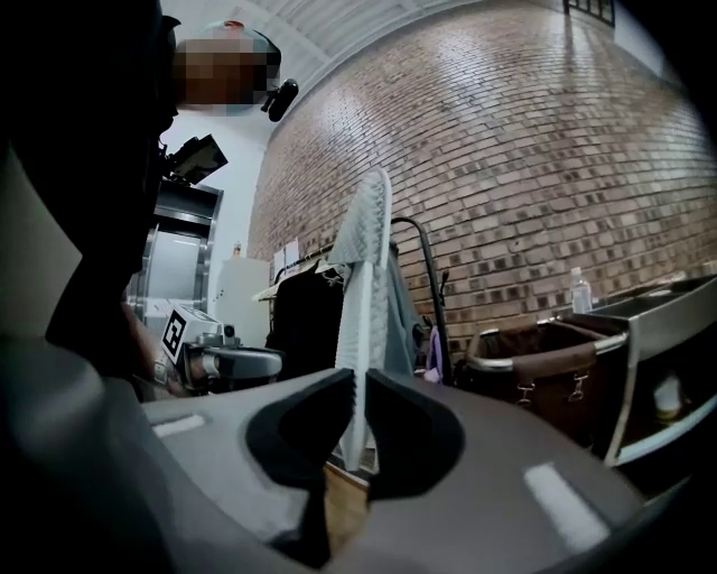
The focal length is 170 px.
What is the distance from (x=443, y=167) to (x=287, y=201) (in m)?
1.602

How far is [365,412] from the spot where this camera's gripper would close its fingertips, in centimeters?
3.9

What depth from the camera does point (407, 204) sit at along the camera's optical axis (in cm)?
84.3

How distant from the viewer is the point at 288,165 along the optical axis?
183.7 cm

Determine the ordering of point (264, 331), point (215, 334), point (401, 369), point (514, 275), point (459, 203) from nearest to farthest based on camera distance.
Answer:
point (215, 334) < point (401, 369) < point (514, 275) < point (459, 203) < point (264, 331)

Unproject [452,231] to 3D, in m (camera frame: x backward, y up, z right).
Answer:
(-0.699, 0.251, 0.424)

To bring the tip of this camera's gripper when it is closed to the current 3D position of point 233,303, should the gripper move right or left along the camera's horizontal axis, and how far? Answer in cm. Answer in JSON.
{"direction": "left", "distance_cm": 119.5}

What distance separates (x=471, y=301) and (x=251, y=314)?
1796 mm

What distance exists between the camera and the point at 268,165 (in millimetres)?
2378

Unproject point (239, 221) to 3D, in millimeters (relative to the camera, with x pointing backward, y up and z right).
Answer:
(-2324, 1059, -1957)

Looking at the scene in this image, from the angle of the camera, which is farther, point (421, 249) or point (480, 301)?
point (421, 249)

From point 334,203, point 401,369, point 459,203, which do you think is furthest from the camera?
point 334,203

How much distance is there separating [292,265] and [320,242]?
0.301 metres

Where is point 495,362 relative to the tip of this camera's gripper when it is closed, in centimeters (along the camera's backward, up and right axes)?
(-13.6, -8.5, 25.4)

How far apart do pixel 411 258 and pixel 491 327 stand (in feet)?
1.558

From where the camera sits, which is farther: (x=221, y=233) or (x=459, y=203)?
(x=221, y=233)

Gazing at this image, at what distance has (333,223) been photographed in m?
1.179

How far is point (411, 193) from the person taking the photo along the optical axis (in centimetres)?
82.9

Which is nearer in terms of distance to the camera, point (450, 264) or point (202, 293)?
point (450, 264)

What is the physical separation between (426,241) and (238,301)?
5.524ft

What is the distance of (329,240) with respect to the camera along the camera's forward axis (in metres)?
1.181

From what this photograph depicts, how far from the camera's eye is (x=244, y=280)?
4.950ft

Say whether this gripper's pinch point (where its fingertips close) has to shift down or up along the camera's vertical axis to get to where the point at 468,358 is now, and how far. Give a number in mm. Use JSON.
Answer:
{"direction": "down", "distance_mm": 103}

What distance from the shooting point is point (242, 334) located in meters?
1.418

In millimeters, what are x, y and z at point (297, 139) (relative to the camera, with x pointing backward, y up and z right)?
(-1840, 2041, -860)

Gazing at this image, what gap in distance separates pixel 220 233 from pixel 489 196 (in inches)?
121.97

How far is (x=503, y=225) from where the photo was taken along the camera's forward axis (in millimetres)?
564
